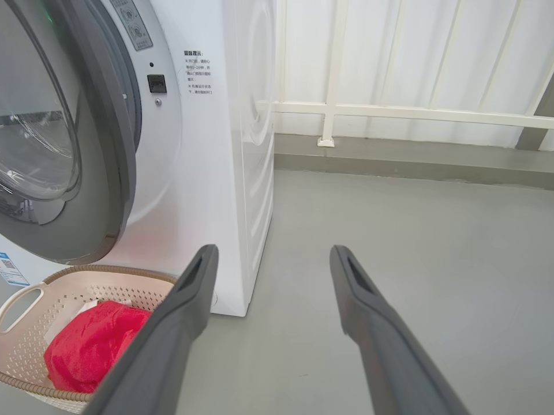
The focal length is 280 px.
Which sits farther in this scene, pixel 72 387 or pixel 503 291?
pixel 503 291

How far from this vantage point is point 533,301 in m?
0.688

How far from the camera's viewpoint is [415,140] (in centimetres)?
144.6

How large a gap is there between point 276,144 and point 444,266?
872mm

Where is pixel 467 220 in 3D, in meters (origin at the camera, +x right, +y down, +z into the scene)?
(0.655, 0.046, 0.987)

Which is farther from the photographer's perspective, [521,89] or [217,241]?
[521,89]

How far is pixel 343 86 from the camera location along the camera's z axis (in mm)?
1340

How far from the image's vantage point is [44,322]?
499 mm

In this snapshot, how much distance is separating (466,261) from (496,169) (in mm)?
599

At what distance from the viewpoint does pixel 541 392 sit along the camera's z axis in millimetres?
498

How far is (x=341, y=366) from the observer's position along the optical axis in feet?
1.770

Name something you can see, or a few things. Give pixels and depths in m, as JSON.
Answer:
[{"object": "white railing", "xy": [414, 112], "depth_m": 1.259}]

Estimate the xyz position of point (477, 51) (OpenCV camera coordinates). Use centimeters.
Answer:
(81.7, -63.9, 120.2)

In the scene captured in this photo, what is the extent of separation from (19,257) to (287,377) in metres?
0.637

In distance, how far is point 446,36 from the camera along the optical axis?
1.194 meters

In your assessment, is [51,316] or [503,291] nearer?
[51,316]

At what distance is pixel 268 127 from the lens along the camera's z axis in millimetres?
698

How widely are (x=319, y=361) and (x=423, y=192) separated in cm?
85.9
